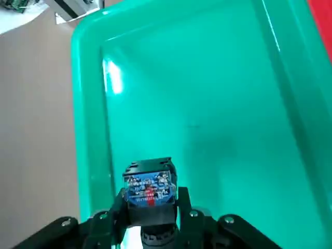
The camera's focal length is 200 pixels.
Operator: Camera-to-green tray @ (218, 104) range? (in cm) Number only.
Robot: 22.3
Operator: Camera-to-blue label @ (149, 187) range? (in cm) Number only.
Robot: 12.9
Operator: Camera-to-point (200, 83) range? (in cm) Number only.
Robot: 23.3
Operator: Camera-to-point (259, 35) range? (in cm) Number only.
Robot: 22.3
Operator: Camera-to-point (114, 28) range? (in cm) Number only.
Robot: 26.3
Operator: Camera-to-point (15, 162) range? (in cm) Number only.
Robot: 28.7
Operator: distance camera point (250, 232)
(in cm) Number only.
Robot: 9.1
